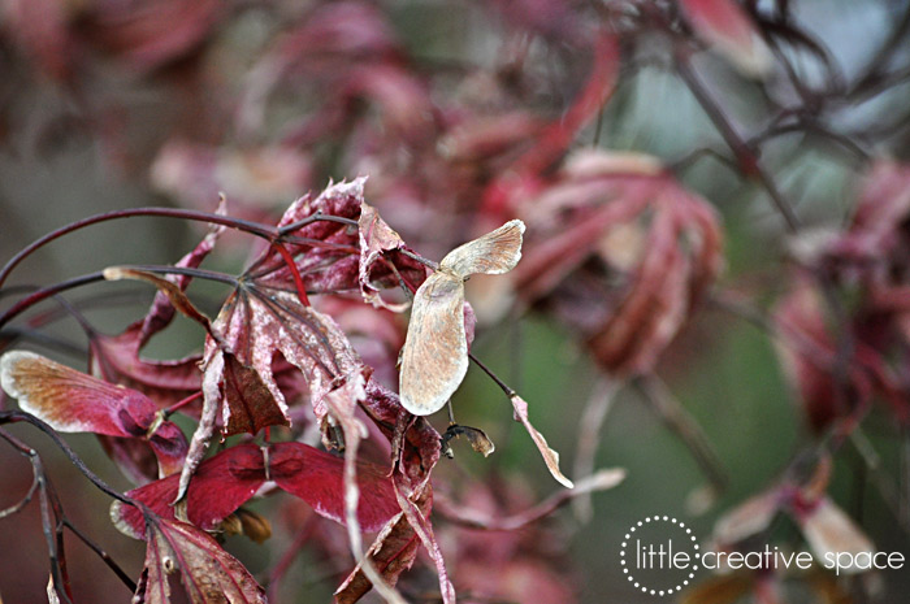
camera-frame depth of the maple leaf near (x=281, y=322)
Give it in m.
0.183
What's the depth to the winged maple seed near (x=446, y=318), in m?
0.165
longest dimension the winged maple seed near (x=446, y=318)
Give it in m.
0.029
